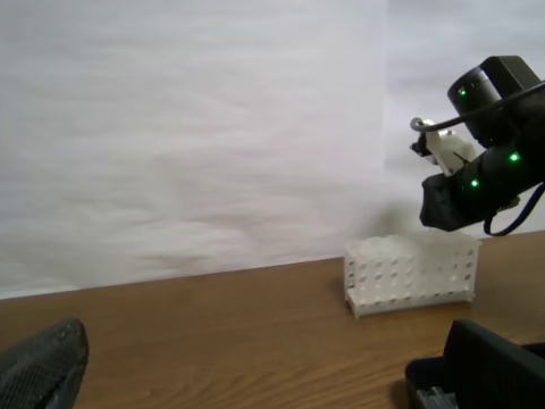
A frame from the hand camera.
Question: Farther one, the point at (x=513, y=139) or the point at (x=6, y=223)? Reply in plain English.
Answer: The point at (x=6, y=223) is more distant.

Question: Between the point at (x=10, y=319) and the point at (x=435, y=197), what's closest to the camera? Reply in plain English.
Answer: That's the point at (x=435, y=197).

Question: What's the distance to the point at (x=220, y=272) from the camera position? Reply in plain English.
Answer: 66.6 centimeters from the camera.

